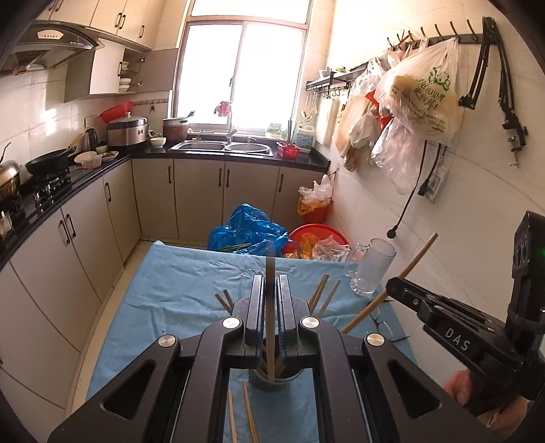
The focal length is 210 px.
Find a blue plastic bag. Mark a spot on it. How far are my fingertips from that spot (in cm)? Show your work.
Where the fingertips would meet: pixel (270, 282), depth: about 13.1 cm
Blue plastic bag: pixel (249, 230), depth: about 93.2 cm
Ahead = object depth - fingertip depth = 93.2 - 13.1 = 80.1 cm
Right of the fingertips: about -9.8 cm
Down from the fingertips: about -2.1 cm
Total distance = sqrt(ahead^2 + right^2 + down^2) = sqrt(80.1^2 + (-9.8)^2 + (-2.1)^2) = 80.7 cm
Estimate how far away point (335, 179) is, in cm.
127.2
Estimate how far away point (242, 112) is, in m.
1.695
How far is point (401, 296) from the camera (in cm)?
14.7
